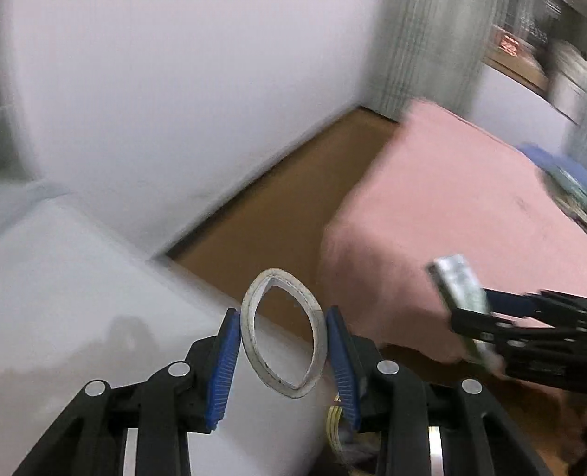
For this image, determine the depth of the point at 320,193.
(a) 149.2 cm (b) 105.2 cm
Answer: (a) 149.2 cm
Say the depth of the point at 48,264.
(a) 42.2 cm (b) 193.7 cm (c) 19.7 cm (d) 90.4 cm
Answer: (c) 19.7 cm
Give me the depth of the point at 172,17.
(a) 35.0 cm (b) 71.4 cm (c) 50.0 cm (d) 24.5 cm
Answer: (c) 50.0 cm
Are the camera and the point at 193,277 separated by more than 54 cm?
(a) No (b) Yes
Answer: (b) Yes
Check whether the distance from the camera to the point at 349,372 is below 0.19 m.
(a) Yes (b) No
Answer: (a) Yes
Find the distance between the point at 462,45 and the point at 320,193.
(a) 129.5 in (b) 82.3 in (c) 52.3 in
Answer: (b) 82.3 in
